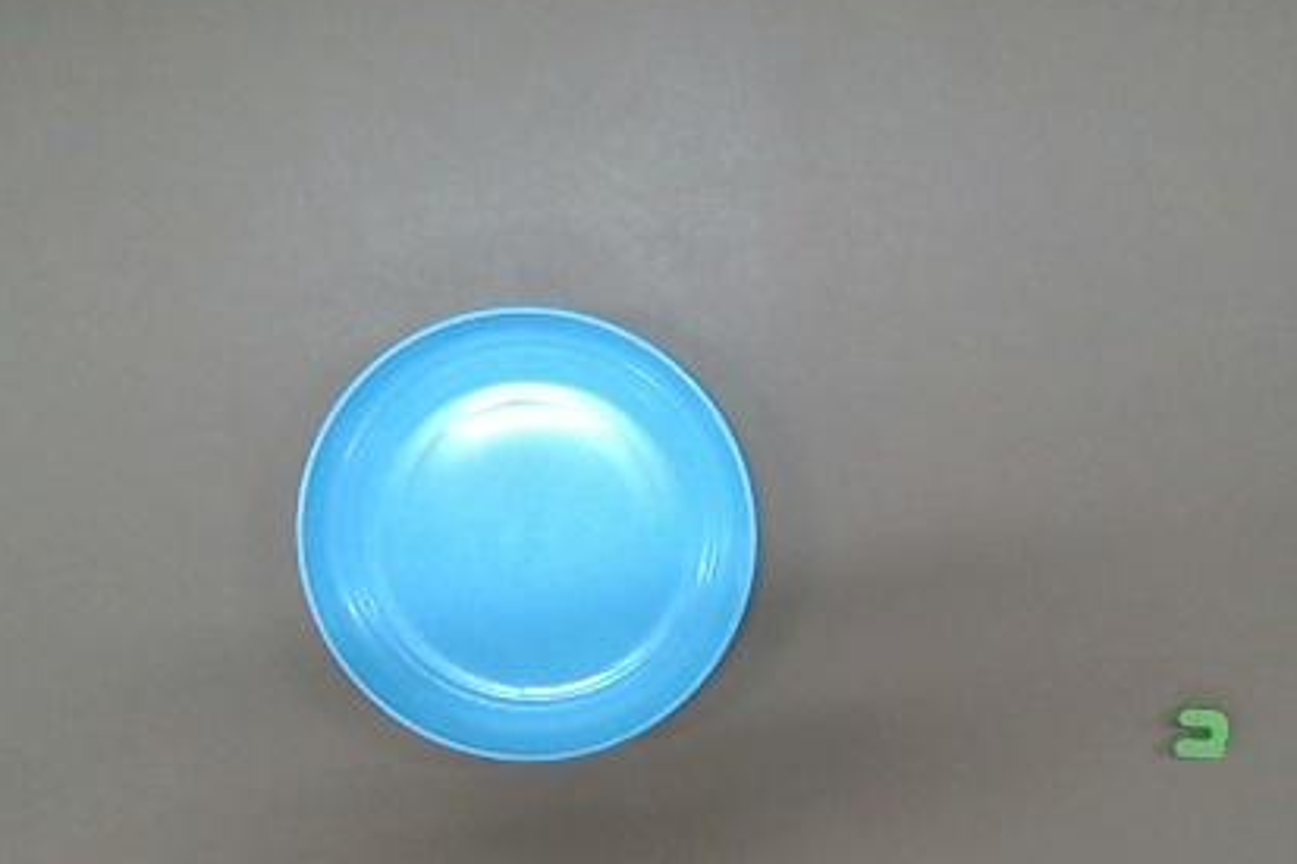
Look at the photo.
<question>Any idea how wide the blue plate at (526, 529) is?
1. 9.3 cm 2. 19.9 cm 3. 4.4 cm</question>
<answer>2. 19.9 cm</answer>
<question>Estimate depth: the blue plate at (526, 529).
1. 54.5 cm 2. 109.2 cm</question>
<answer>1. 54.5 cm</answer>
